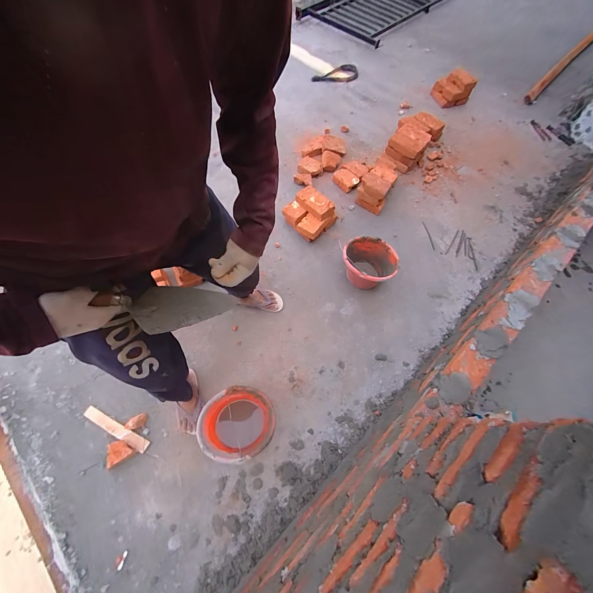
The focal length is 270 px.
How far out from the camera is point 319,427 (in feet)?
3.417

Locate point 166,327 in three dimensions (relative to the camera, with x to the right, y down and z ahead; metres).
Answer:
(-0.222, 0.053, 0.456)

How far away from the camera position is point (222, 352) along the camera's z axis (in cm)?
115.8

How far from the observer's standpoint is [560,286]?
1.431m

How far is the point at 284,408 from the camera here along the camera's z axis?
1.066 m

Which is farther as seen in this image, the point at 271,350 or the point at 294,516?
the point at 271,350

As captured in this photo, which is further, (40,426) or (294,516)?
(40,426)

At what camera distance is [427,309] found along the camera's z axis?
4.240ft

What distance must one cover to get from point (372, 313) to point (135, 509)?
3.807 ft

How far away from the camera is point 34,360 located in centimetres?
106.9

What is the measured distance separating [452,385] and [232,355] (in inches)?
32.76

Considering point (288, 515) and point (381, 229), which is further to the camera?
point (381, 229)

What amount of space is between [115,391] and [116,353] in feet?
2.236

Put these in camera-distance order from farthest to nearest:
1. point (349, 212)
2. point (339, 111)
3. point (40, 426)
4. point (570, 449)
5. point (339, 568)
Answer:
1. point (339, 111)
2. point (349, 212)
3. point (40, 426)
4. point (339, 568)
5. point (570, 449)

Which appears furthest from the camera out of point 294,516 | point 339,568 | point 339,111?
point 339,111

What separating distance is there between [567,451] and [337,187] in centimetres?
154.5

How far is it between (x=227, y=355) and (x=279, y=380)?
9.76 inches

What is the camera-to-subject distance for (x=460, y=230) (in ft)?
4.867

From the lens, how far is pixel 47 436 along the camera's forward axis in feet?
3.209

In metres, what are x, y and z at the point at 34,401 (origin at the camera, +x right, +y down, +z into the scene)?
(-1.003, 0.400, 1.023)

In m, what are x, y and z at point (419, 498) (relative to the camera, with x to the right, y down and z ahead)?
(0.215, 0.354, 0.468)

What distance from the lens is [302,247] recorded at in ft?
4.553

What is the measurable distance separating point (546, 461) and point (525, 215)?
1847mm
